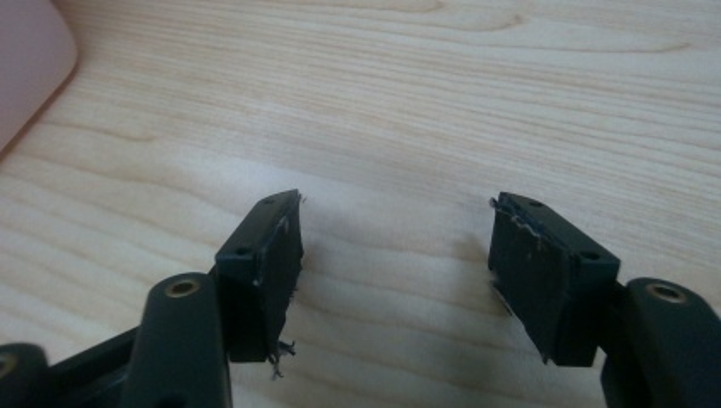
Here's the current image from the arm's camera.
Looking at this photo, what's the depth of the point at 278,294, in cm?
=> about 7.5 centimetres
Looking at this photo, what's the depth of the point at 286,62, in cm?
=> about 14.4 centimetres
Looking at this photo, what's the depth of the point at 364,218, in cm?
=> about 11.4 centimetres
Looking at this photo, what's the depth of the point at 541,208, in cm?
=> about 8.4 centimetres
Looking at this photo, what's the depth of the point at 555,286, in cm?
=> about 6.9 centimetres
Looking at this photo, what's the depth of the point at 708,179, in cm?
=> about 12.0 centimetres
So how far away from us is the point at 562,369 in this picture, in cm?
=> about 9.5 centimetres
